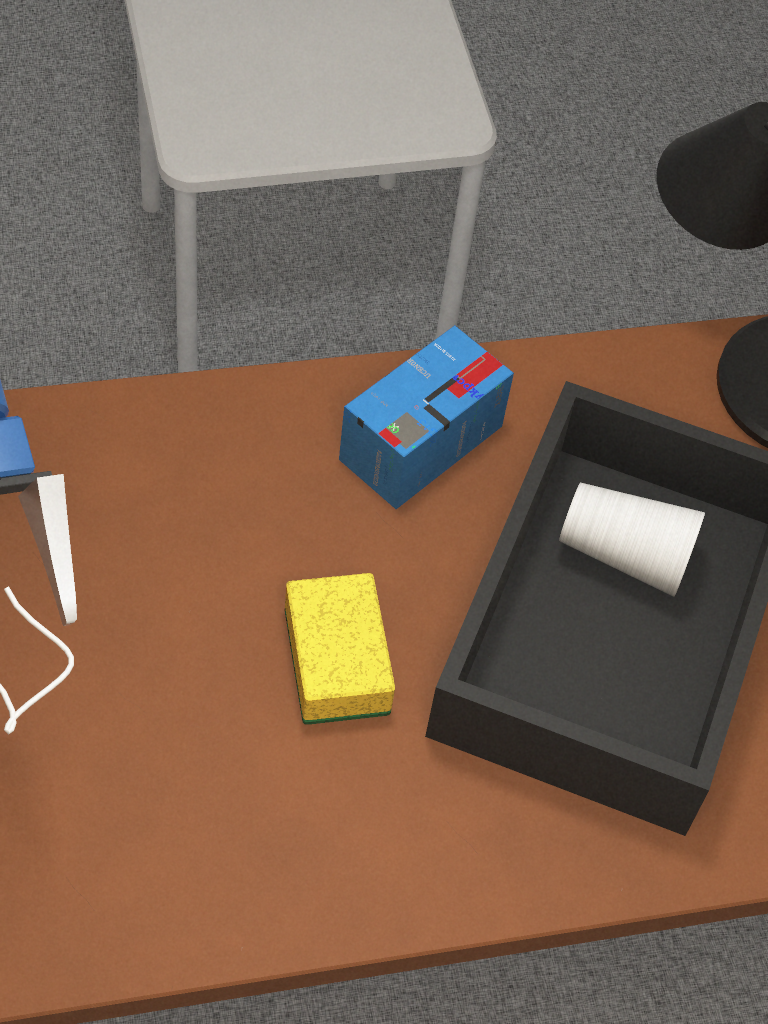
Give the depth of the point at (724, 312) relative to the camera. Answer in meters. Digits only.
2.83

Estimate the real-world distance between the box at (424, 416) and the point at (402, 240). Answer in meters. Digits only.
1.49

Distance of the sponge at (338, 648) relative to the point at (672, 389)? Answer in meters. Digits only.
0.40

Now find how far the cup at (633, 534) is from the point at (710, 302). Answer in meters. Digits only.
1.54

